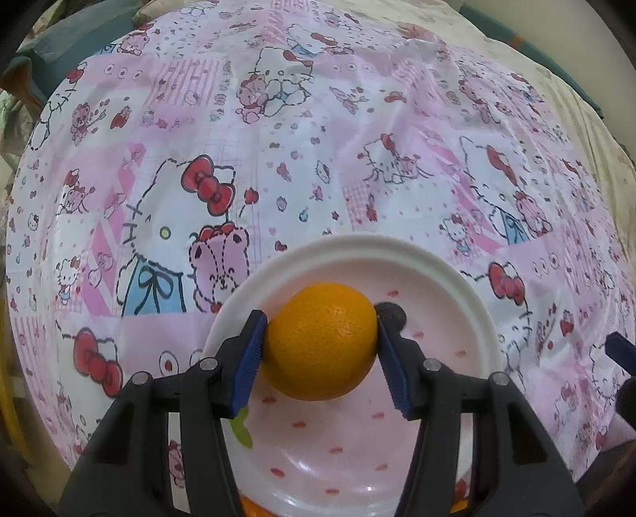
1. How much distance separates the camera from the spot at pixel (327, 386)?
3.7 inches
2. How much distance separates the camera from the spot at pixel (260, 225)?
6.4 inches
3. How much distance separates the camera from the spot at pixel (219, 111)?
8.2 inches
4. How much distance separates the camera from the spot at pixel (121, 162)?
6.4 inches
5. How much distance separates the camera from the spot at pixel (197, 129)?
7.6 inches
